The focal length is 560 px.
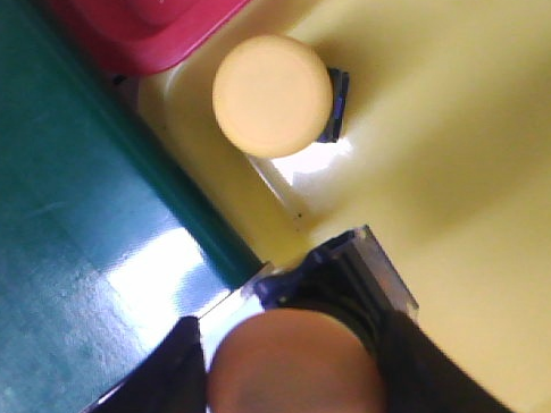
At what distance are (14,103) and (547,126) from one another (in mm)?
211

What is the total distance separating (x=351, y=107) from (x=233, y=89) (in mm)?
84

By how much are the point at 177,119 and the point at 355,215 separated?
3.52 inches

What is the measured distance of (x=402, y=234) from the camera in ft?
0.829

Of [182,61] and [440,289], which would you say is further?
[440,289]

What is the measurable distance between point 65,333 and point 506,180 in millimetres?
190

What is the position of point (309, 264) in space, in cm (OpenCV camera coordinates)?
(0.8, 1.4, 13.4)

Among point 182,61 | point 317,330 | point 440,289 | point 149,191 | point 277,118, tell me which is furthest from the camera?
point 440,289

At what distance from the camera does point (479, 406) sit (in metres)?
0.078

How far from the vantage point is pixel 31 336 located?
0.215 meters

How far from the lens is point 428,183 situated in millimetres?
248

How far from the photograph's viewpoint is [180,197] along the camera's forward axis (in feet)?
0.663

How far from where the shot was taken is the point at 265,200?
0.255m

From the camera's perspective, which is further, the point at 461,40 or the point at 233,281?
the point at 461,40

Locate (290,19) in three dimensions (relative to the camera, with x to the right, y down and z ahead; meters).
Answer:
(0.007, -0.082, 0.245)

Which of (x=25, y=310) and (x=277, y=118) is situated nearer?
(x=277, y=118)

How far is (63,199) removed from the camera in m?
0.205

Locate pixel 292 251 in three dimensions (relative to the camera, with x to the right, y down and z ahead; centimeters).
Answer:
(0.8, 2.0, 25.1)

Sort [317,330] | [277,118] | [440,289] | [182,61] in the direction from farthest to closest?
[440,289] → [182,61] → [277,118] → [317,330]

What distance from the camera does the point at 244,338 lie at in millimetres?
108

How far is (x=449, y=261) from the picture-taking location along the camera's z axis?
0.822ft

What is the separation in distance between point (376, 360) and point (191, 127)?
156 millimetres

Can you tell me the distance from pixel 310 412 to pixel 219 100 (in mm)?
111
